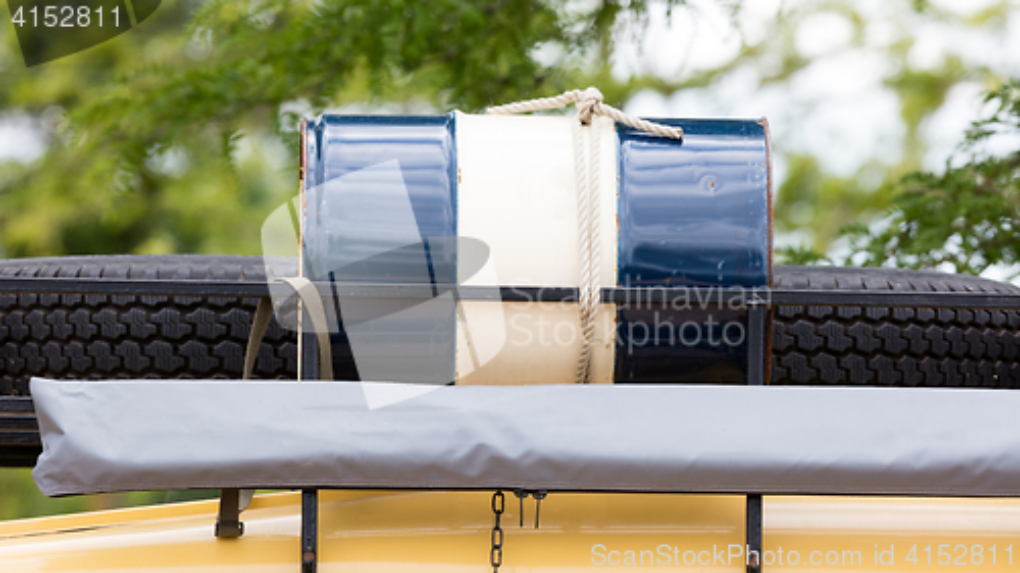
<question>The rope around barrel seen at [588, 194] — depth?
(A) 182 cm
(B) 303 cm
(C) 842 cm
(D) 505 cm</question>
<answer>(A)</answer>
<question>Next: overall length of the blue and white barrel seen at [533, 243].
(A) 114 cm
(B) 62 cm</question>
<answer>(B)</answer>
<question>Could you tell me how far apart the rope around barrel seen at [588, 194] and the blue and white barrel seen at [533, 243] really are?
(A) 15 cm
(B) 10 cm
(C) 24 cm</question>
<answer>(B)</answer>
